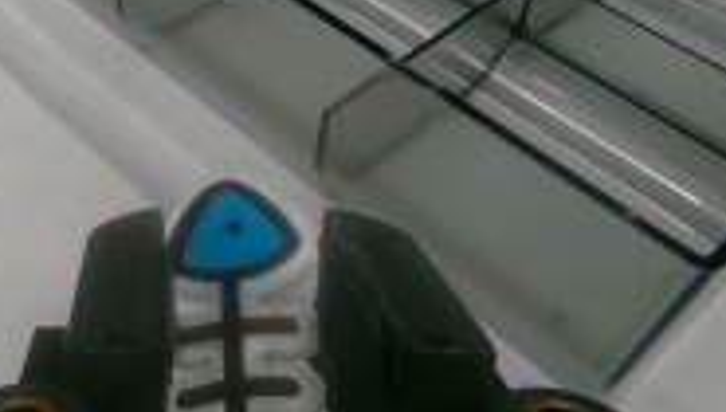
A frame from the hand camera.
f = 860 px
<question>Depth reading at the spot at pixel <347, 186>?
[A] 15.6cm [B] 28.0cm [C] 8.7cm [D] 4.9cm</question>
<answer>A</answer>
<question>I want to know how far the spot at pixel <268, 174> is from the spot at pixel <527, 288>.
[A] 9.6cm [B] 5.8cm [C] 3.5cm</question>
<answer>B</answer>
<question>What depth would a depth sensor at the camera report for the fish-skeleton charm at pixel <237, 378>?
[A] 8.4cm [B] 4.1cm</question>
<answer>A</answer>
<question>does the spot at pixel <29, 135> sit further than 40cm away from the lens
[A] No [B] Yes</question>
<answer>A</answer>
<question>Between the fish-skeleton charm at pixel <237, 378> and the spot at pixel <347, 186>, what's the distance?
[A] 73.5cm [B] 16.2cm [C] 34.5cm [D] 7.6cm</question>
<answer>D</answer>
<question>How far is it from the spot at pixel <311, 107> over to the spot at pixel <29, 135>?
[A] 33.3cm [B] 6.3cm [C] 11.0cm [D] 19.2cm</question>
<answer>B</answer>
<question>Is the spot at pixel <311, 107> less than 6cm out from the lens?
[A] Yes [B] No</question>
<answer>B</answer>
